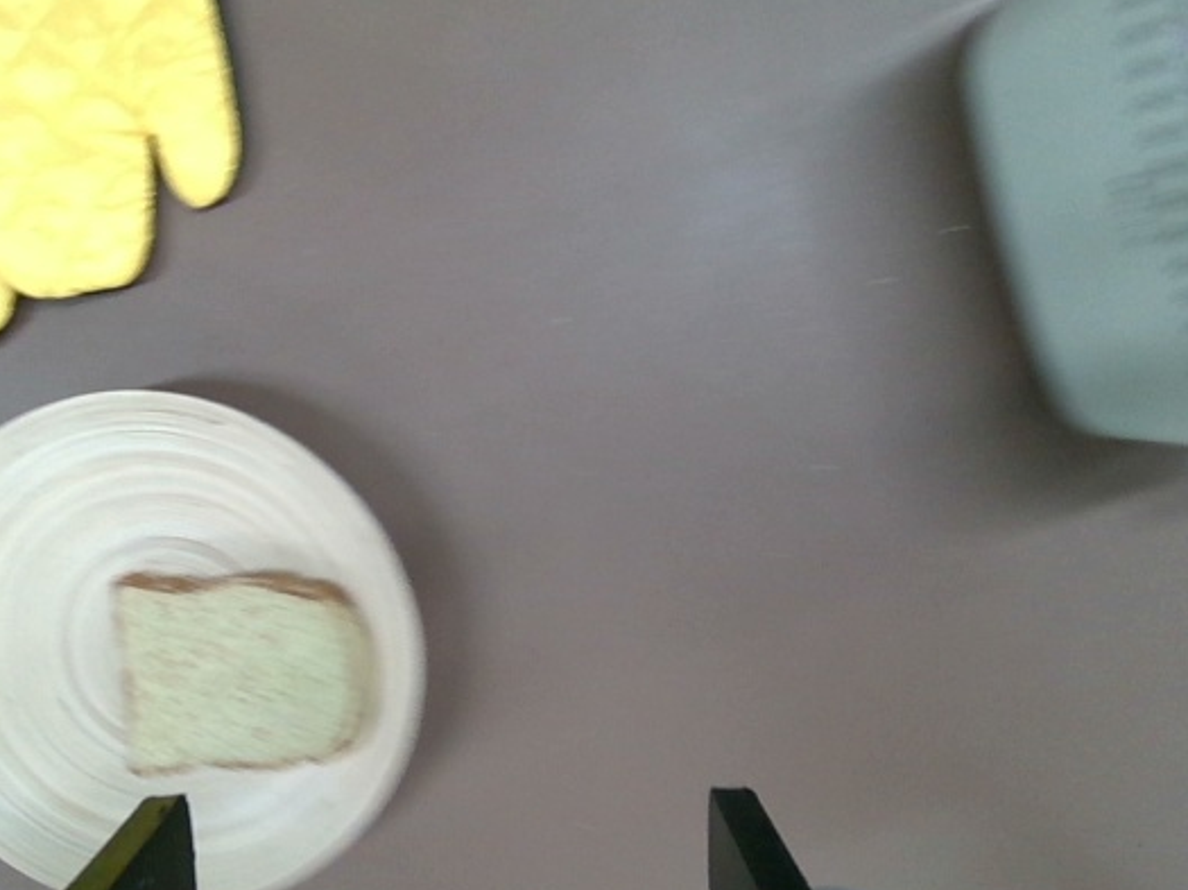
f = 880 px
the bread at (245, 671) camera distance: 49.1 cm
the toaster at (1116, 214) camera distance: 39.0 cm
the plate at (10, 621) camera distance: 50.7 cm
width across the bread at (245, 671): 14.2 cm
